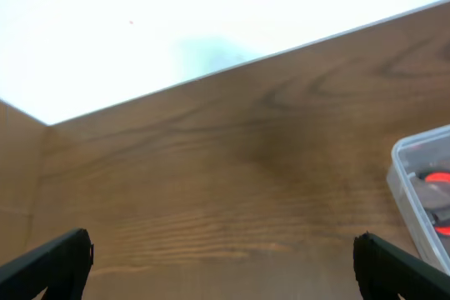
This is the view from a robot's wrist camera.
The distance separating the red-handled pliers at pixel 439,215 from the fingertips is 376 mm.
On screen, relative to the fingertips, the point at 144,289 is lower.
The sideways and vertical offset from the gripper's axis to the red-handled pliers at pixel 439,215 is 277 mm to the right and 154 mm down.
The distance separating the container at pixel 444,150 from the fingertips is 393 mm.
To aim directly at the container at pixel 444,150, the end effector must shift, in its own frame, down.
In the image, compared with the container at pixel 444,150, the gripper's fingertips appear lower.
